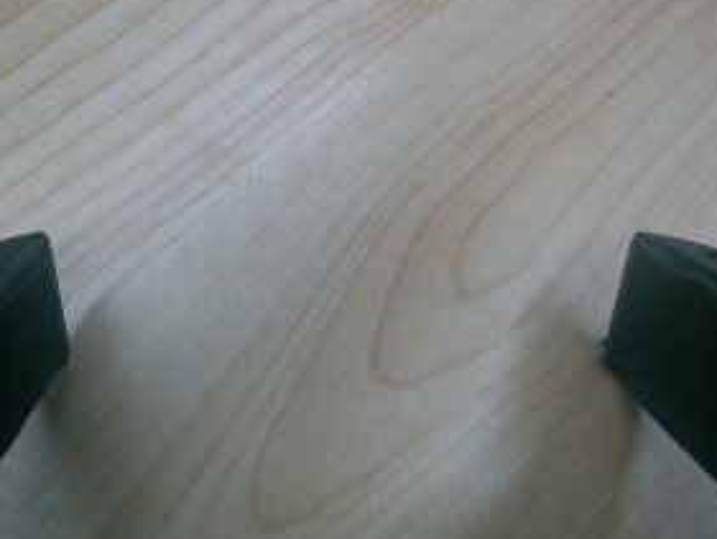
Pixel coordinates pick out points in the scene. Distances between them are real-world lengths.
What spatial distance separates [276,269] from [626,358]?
6.0 cm

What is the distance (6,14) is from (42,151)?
4.1 cm

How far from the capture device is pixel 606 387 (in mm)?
100

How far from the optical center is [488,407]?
0.316 feet

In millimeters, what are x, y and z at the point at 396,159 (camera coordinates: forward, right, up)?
(114, 7, 22)

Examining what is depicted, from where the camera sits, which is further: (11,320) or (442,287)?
(442,287)

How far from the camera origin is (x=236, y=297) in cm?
9.9

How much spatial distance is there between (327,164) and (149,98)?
0.135 feet

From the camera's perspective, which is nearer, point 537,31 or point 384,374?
point 384,374

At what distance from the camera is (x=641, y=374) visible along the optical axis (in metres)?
0.086

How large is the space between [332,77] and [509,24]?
4.4cm

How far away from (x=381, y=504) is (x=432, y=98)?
0.266 ft

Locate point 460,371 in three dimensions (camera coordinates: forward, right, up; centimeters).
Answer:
(9.8, 1.7, -1.8)

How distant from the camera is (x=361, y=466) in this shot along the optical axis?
0.090 metres

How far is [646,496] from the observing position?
94mm

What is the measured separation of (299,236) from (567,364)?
5.3 cm

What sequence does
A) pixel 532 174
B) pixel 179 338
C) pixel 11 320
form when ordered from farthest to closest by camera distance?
pixel 532 174 → pixel 179 338 → pixel 11 320

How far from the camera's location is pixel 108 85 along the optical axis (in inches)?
4.47

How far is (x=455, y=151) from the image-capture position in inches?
4.56

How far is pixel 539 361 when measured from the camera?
10.0 cm

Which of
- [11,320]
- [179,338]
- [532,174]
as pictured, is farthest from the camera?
[532,174]

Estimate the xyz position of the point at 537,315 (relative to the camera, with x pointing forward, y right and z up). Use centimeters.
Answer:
(10.4, 3.2, -0.8)

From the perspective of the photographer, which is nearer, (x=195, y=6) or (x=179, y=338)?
(x=179, y=338)
